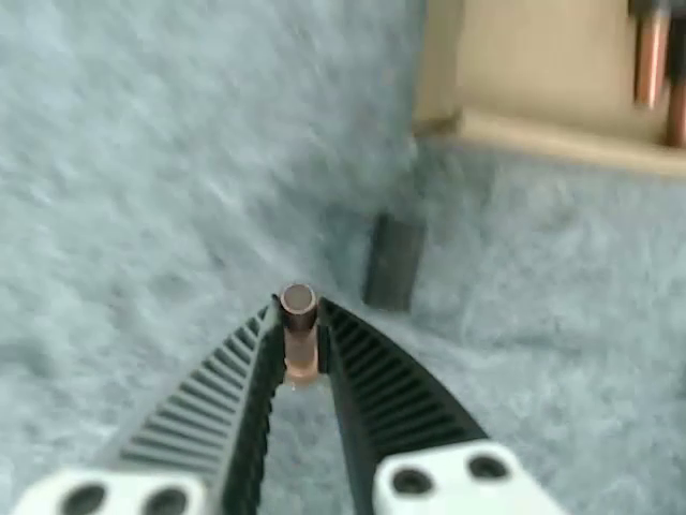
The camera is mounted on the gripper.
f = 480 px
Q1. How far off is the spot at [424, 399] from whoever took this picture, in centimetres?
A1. 9.2

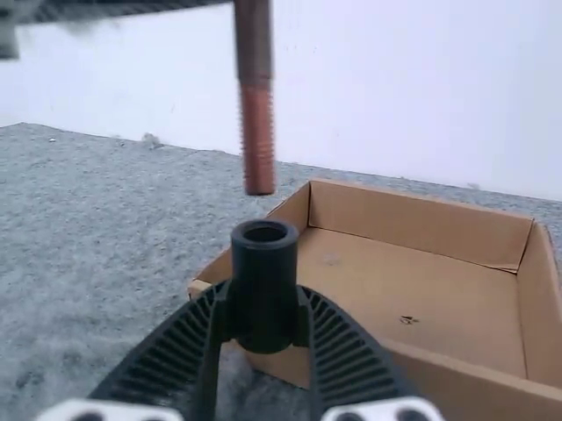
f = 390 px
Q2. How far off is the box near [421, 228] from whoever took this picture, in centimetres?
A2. 30.7

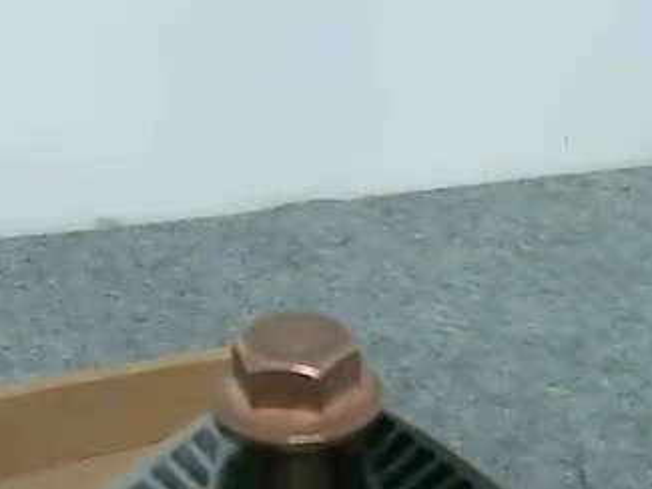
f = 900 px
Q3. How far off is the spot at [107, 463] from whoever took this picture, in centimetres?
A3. 36.7

